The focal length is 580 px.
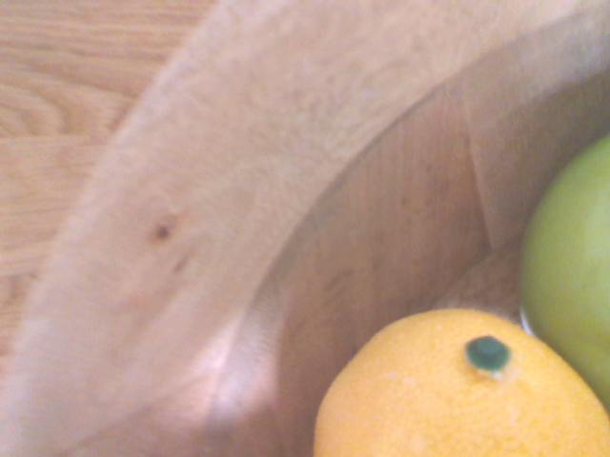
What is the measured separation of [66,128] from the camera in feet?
0.705

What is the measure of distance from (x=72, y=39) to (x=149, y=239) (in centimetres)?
8.0

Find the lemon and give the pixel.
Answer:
(448, 400)

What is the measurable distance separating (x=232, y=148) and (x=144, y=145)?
32 mm

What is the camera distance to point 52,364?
0.212 m

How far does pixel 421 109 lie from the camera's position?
20.9 centimetres

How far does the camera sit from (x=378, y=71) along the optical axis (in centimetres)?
21.0

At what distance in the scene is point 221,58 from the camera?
21.3cm

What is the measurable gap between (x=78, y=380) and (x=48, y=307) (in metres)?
0.029

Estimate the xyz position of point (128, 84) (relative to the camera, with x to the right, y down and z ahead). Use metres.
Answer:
(-0.065, -0.054, 0.214)

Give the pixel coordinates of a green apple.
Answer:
(571, 267)

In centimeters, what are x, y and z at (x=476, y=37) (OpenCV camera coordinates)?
(6.2, -6.9, 20.9)

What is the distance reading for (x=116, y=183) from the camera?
0.213 m

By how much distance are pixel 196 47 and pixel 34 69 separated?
0.061m

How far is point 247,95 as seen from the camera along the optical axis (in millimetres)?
212

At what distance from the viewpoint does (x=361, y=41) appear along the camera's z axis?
211mm
